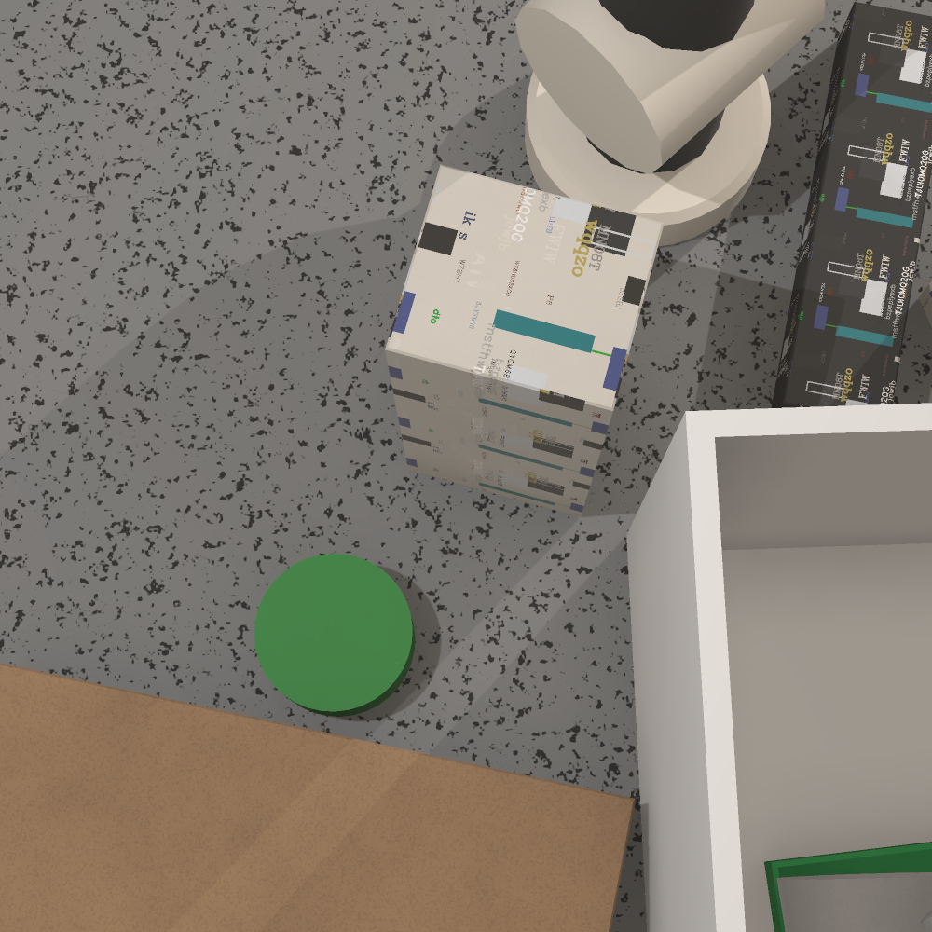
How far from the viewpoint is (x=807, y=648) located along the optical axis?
73.5 centimetres

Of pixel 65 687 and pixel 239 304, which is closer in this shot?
pixel 65 687

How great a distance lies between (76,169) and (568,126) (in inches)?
8.54

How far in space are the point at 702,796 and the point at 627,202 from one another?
300 mm

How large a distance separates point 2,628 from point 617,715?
0.257 m

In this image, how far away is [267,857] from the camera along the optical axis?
2.216ft

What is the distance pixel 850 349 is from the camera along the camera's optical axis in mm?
725

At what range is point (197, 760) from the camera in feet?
2.241

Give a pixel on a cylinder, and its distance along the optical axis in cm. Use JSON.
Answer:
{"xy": [335, 635], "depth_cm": 71.2}

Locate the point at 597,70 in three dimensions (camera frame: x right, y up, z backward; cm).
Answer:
(4.7, 14.2, -64.2)

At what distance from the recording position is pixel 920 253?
77.3 centimetres

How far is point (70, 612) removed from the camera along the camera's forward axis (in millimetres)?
744

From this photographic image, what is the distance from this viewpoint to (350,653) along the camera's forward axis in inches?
27.96

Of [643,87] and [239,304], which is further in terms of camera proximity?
[239,304]

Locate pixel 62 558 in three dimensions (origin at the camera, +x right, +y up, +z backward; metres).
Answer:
(-0.169, -0.039, -0.749)

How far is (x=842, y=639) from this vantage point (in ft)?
2.414

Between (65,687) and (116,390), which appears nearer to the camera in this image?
(65,687)

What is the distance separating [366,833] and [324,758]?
0.033 meters
